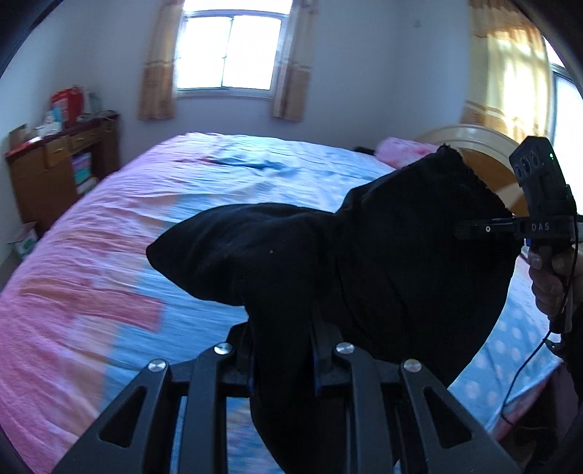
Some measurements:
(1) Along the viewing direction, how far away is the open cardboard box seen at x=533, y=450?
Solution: There isn't an open cardboard box in this view.
(2) Give the pixel coordinates of the bed.
Solution: x=219, y=175
(3) Is a pink pillow visible?
Solution: yes
